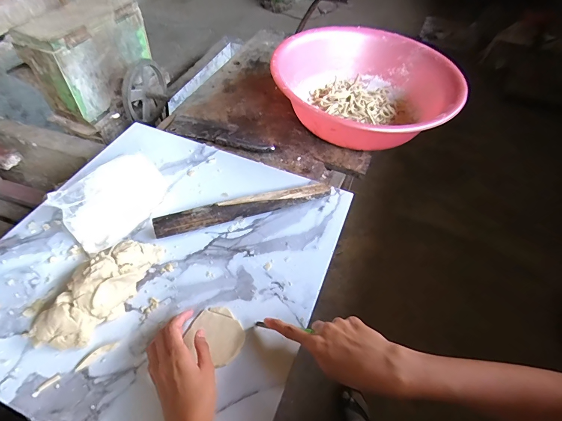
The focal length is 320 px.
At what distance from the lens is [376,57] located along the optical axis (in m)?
0.815

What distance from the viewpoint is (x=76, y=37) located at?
818mm

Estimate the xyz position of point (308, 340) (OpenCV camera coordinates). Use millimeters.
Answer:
(32, 151, 367)

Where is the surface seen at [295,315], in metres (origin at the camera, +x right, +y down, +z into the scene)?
(0.021, 0.151, 0.454)

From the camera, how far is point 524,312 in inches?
52.93

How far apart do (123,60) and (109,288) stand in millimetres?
856

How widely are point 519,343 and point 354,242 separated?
80.7 cm

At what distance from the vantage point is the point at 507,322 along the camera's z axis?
4.514 feet

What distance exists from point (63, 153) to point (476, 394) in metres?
1.082

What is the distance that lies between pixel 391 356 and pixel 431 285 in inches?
52.73

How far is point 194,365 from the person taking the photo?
1.186 ft

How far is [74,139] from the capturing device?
3.151 feet

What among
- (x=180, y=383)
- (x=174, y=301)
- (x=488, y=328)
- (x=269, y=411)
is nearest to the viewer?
(x=180, y=383)

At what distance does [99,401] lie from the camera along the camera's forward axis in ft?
1.246

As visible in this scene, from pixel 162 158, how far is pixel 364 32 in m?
0.589

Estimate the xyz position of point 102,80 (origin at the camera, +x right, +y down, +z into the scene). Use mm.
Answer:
(-531, -388, 943)

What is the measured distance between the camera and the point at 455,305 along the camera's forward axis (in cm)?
146.5

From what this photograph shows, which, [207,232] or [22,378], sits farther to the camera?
[207,232]

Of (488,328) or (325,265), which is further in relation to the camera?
(488,328)

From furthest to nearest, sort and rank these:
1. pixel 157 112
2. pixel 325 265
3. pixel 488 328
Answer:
pixel 488 328 → pixel 157 112 → pixel 325 265

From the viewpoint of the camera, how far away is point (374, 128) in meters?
0.567

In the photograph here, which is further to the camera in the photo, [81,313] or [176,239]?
[176,239]

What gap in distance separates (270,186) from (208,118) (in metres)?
0.257
